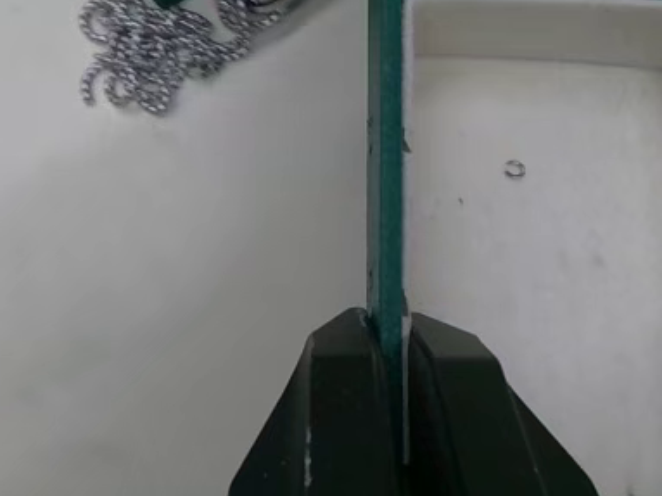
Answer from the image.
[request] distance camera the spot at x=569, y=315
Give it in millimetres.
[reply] Roughly 115 millimetres.
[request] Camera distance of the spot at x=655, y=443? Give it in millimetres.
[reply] Roughly 109 millimetres.
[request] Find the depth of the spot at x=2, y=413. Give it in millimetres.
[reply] That's 171 millimetres.
